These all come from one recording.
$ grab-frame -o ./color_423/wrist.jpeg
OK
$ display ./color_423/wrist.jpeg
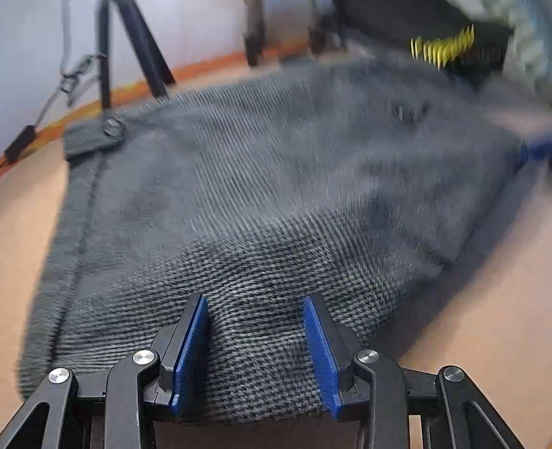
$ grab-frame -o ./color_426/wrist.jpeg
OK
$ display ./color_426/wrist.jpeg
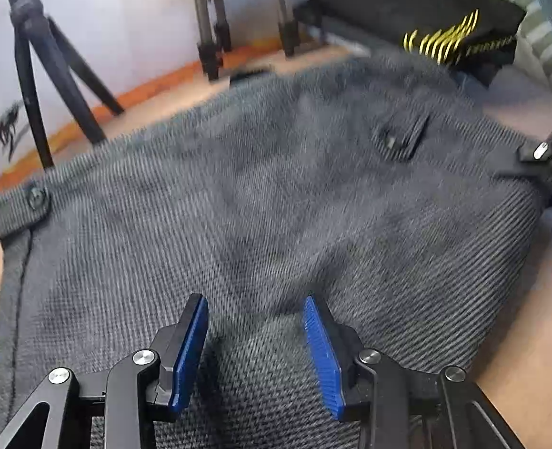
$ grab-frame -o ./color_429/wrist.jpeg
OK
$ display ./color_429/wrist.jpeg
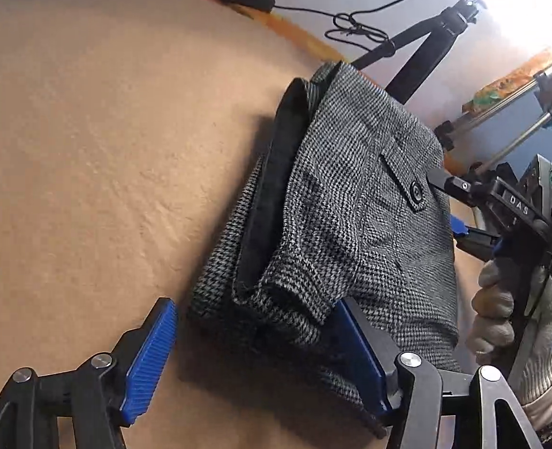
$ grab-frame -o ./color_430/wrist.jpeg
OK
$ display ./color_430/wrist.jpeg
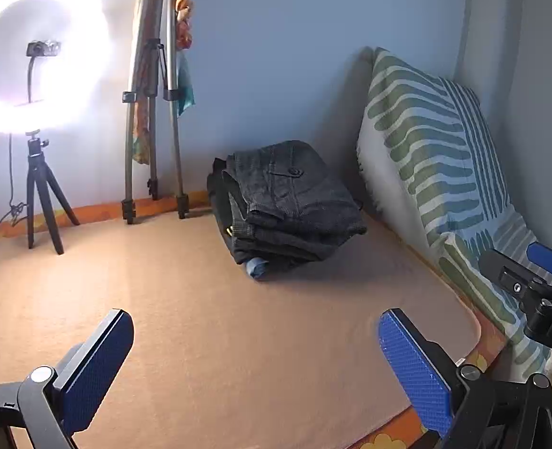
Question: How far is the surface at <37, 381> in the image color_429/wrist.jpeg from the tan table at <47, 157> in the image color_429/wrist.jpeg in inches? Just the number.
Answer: 4.3

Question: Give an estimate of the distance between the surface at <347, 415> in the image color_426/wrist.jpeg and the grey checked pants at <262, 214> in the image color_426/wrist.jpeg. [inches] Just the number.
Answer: 4.6

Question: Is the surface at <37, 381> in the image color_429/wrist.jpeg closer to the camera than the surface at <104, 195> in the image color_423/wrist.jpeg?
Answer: Yes.

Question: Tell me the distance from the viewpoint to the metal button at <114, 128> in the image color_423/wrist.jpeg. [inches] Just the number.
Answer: 8.7

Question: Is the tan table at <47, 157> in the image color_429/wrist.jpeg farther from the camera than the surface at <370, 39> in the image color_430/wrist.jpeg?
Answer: No.

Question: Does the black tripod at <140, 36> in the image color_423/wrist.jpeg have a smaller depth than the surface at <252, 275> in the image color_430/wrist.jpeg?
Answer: Yes.

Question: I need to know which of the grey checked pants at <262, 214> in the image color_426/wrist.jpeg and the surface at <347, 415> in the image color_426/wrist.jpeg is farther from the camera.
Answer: grey checked pants at <262, 214> in the image color_426/wrist.jpeg

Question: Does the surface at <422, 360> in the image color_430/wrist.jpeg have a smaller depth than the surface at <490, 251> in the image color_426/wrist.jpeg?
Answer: Yes.

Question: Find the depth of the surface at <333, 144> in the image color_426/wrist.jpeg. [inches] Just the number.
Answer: 7.8

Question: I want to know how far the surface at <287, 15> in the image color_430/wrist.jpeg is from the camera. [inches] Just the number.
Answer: 21.6

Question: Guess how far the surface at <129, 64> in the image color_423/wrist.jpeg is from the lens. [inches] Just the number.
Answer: 13.1

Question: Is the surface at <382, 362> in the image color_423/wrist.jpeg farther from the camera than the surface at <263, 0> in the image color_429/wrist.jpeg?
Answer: No.

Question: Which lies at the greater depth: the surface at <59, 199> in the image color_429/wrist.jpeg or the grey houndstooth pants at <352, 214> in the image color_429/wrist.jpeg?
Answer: grey houndstooth pants at <352, 214> in the image color_429/wrist.jpeg

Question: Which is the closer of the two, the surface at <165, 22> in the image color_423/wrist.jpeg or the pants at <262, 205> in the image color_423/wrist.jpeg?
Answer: pants at <262, 205> in the image color_423/wrist.jpeg

